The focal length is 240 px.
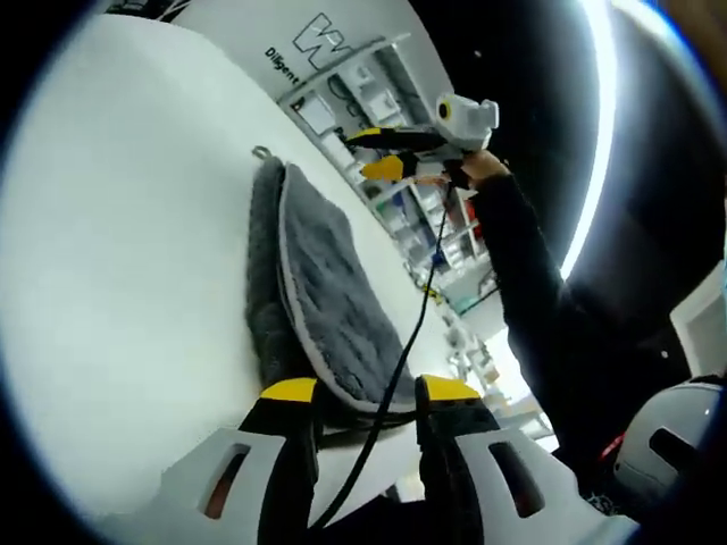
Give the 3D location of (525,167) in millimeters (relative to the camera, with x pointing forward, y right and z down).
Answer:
(2554, 2155, -1426)

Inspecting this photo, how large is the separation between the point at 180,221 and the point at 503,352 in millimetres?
6102

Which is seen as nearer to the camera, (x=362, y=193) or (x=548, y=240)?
(x=362, y=193)

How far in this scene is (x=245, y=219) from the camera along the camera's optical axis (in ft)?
0.634

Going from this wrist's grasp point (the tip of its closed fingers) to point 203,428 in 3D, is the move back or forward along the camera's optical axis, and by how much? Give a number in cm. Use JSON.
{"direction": "back", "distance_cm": 5.7}

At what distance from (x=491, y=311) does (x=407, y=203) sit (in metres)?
3.669

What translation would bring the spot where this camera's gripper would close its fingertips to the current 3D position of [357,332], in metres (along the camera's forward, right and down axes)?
(0.073, -0.006, 0.000)

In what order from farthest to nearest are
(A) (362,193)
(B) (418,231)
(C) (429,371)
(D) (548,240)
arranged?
(B) (418,231) → (D) (548,240) → (A) (362,193) → (C) (429,371)

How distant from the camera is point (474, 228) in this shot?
15.000 feet

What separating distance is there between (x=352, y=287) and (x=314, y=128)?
2.415m

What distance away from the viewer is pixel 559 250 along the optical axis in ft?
9.728

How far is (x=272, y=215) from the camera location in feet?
0.709

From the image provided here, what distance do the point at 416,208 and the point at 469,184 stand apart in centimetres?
373.4

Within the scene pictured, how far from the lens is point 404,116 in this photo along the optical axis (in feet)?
8.355

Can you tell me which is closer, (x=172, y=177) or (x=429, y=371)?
(x=172, y=177)

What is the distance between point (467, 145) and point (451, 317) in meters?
1.457

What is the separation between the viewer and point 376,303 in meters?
0.287

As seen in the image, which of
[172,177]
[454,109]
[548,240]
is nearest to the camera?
[172,177]

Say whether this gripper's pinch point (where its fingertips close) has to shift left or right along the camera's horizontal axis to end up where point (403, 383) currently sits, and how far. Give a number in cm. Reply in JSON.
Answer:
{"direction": "right", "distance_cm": 3.4}

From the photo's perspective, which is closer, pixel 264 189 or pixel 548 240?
pixel 264 189

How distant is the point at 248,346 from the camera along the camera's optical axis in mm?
123

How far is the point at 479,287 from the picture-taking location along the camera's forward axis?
2.073m

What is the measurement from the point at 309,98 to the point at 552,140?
8.649ft

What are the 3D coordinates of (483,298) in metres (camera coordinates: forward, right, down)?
(2.176, 1.138, 0.260)

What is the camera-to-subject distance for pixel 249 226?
193 millimetres

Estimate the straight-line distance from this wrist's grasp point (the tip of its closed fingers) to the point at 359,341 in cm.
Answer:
5.3

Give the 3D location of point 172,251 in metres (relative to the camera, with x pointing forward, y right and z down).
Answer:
(0.103, -0.111, -0.011)
